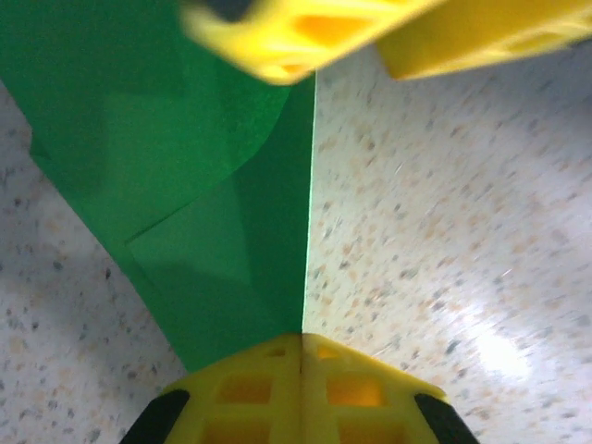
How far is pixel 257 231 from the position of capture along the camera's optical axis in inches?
4.49

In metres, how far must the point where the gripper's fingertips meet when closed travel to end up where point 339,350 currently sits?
0.017

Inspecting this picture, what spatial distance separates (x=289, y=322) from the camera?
0.114 metres

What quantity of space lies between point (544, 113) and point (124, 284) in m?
0.154

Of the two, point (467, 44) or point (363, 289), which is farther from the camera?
point (363, 289)

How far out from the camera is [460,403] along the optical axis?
11.9 cm

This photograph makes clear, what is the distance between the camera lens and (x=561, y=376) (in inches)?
4.81

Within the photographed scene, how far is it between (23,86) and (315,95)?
3.61 inches

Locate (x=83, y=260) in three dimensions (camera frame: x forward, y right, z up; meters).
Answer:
(0.111, -0.066, -0.012)

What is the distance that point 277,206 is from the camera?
0.115m

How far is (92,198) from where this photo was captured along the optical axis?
112 mm

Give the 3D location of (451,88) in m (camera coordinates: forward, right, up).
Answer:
(0.124, 0.054, 0.046)

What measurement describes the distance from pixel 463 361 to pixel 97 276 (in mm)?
122

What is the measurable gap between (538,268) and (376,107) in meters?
0.079

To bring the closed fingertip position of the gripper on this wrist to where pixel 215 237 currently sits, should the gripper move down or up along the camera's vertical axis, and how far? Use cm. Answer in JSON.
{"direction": "up", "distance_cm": 2.9}

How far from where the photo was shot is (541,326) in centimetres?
12.3

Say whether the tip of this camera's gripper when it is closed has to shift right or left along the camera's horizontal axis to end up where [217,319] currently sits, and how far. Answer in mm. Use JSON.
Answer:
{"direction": "left", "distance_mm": 26}

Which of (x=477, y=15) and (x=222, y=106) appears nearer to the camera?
(x=477, y=15)

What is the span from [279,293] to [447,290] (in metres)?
0.056

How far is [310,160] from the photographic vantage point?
0.382 feet

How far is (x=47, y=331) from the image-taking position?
109mm

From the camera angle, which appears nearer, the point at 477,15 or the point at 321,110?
the point at 477,15

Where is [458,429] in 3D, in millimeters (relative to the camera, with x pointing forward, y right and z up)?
(54, 24, -31)

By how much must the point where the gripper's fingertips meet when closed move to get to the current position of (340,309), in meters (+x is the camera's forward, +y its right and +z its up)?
(0.024, 0.013, 0.006)

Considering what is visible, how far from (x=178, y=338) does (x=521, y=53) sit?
0.114 meters
